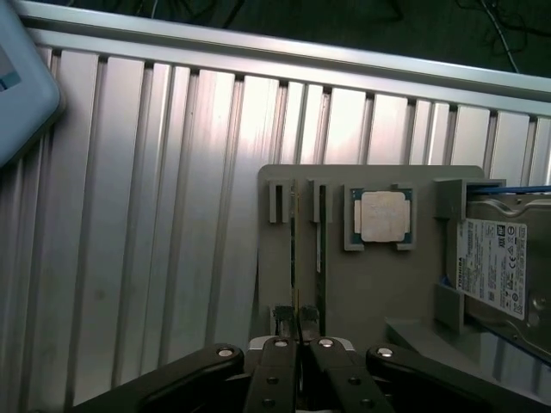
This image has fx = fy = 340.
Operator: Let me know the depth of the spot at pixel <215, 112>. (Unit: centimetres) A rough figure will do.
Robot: Roughly 30 cm from the viewpoint.
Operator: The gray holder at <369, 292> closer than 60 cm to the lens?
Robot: Yes
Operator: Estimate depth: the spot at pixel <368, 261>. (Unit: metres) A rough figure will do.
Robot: It's roughly 0.30 m from the lens.
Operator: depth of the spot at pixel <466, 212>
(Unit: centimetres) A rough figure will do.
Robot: 27 cm or so.
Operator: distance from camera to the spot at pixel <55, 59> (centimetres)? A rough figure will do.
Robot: Estimated at 30 cm.
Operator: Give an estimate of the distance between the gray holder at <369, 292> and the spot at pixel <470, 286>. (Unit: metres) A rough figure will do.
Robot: Best guess: 0.08 m.
